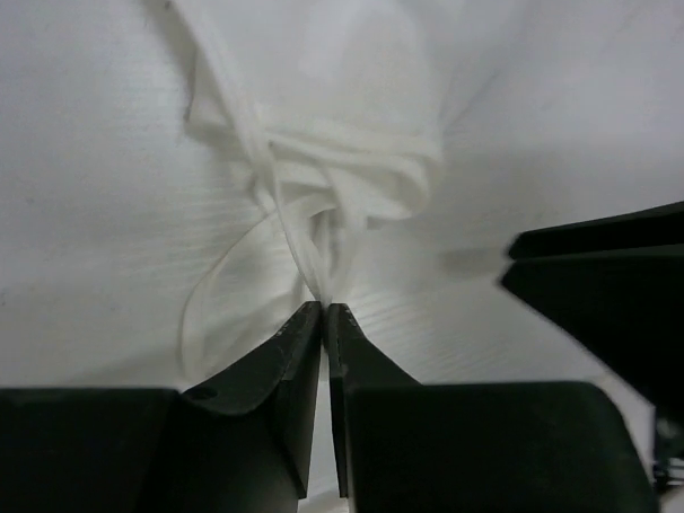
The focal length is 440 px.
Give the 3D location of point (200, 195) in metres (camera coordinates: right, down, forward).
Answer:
(-0.055, -0.023, 0.169)

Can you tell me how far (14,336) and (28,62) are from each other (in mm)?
90

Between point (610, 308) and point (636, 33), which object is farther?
point (636, 33)

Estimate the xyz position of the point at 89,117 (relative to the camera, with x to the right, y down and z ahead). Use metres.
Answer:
(-0.086, -0.047, 0.149)

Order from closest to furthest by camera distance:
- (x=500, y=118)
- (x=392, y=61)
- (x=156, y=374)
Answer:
(x=156, y=374) → (x=392, y=61) → (x=500, y=118)

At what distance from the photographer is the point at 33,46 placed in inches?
5.50

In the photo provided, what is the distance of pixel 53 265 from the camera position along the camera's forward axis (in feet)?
0.49

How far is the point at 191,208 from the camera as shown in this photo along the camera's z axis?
168mm

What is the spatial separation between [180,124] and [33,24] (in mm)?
52

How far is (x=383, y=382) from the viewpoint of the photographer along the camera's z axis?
0.08 meters

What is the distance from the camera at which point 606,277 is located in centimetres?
15.1

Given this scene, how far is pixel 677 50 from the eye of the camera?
0.30 meters

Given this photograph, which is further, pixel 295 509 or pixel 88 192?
pixel 88 192

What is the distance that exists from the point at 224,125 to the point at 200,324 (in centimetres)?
7.8

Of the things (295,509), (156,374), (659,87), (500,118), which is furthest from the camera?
(659,87)

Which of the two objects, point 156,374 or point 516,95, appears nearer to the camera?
point 156,374

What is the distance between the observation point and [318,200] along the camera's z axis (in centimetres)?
18.9

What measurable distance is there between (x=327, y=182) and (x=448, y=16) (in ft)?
0.34

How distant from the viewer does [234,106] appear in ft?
0.55

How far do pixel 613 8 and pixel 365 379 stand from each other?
30.0cm

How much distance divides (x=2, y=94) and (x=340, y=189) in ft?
0.40

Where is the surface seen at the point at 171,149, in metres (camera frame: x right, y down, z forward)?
(-0.063, -0.040, 0.162)

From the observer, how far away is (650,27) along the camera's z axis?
0.943 feet
